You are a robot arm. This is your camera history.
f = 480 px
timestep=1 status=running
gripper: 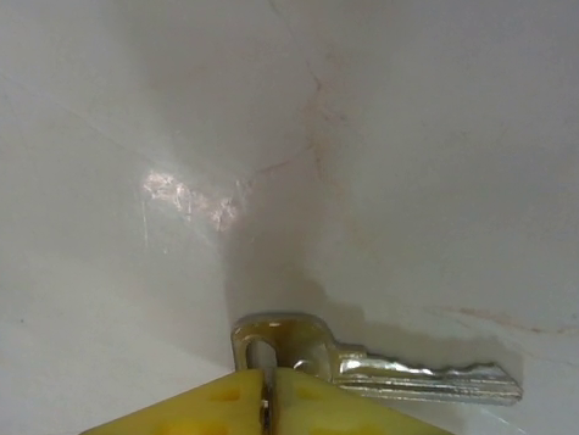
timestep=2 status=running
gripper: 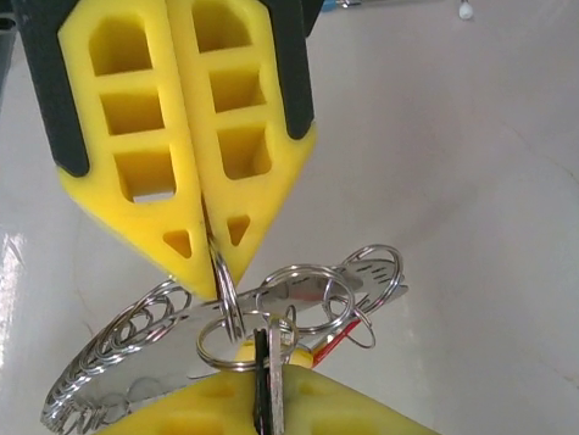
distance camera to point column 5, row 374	231 millimetres.
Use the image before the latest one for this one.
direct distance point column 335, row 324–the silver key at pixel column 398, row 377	16 millimetres.
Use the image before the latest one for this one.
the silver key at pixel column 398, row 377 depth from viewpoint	91 millimetres.
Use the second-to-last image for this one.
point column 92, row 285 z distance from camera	98 millimetres.
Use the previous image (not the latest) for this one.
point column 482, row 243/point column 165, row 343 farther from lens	Point column 165, row 343.
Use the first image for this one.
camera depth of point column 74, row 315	103 millimetres.
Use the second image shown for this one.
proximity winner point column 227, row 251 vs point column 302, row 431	Point column 302, row 431.
